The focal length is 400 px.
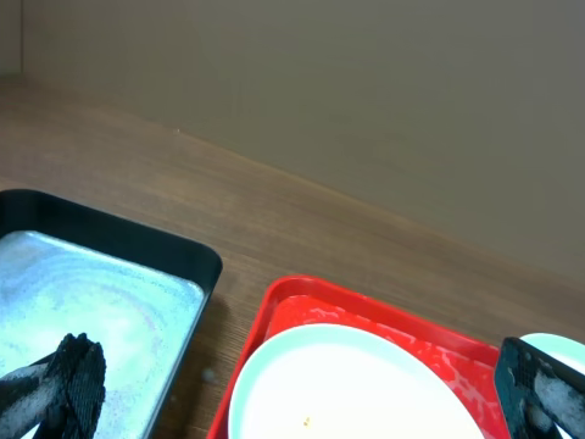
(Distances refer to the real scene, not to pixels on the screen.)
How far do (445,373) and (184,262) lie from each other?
252mm

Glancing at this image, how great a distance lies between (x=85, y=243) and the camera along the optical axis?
34.0cm

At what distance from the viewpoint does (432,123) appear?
556mm

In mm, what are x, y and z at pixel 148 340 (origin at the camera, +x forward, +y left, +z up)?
(284, 103, -87)

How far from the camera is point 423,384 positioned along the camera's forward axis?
314 mm

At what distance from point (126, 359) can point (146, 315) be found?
4.1 centimetres

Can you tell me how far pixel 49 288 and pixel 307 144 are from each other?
406 millimetres

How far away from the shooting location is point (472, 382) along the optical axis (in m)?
0.35

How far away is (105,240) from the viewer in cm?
33.6

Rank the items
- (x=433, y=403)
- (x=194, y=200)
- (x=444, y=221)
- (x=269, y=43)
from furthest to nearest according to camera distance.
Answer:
(x=444, y=221) > (x=269, y=43) > (x=194, y=200) > (x=433, y=403)

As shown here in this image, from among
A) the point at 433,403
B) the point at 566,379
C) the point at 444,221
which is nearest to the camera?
the point at 566,379

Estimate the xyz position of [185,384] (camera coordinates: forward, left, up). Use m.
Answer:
(0.269, 0.072, -0.112)

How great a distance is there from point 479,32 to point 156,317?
19.68 inches

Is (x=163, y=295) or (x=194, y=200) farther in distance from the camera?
(x=194, y=200)

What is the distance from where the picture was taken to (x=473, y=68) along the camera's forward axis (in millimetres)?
514

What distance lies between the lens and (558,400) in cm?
7.2

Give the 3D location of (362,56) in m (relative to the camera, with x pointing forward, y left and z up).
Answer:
(0.533, -0.095, 0.220)

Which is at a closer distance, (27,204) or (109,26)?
(27,204)

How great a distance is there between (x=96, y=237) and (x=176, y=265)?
0.230 ft

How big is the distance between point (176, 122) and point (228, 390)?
47.7 cm

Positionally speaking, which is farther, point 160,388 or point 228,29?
point 228,29

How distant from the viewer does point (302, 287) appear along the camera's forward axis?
0.38 m

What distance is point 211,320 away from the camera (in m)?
0.32
